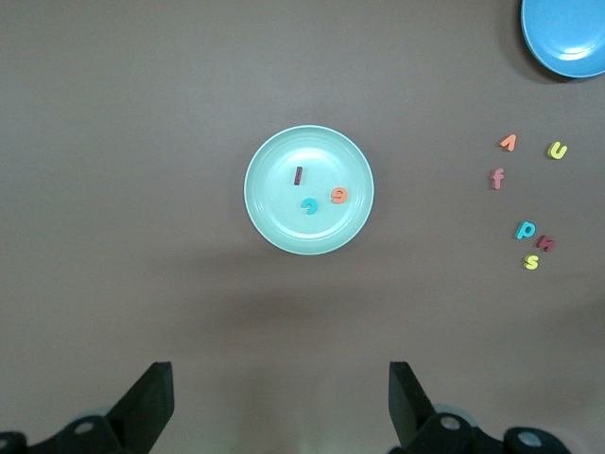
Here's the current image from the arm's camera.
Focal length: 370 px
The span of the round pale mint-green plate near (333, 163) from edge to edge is 19.6 cm.
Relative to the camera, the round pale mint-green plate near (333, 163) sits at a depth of 57.1 cm.
